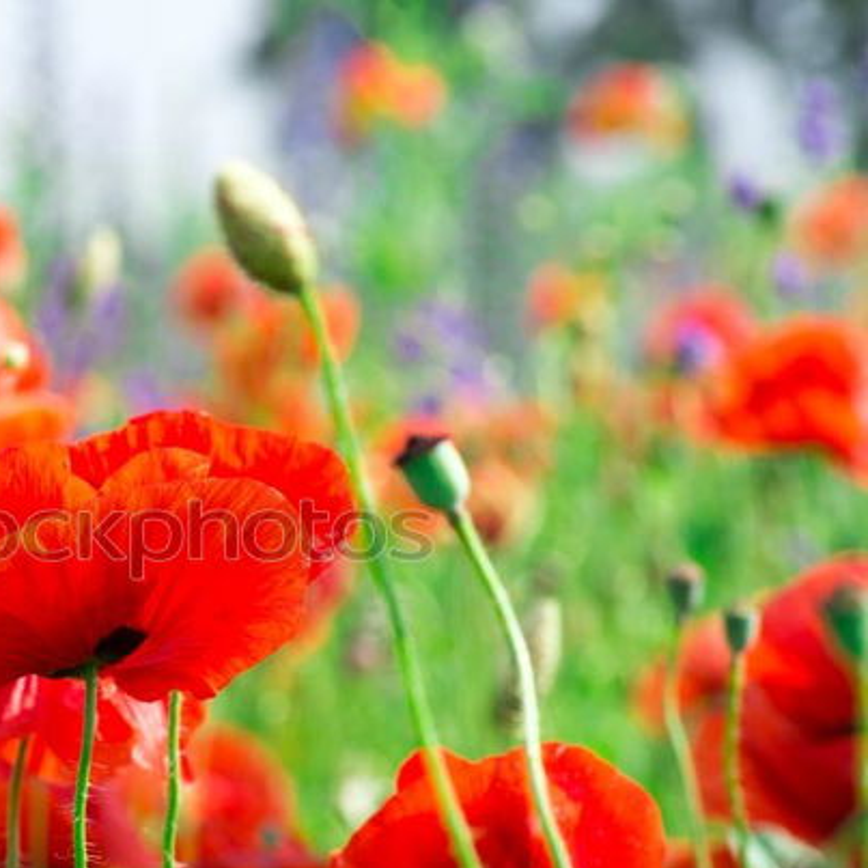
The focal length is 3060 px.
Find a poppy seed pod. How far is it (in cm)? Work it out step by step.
Location: (266, 229)
Edges: (227, 166), (302, 289)
Span in the image = sqrt((302 - 227)^2 + (289 - 166)^2) = 144 px
Physical span: about 2.3 cm
Depth = focal length * physical span / span in the image = 3060 * 2.3 / 144 = 48.9 cm
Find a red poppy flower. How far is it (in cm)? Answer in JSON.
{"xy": [85, 550], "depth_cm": 45.2}
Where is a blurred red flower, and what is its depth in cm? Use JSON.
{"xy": [509, 847], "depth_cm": 50.8}
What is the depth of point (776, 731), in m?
0.612
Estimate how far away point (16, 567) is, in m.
0.448
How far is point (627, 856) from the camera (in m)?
0.506
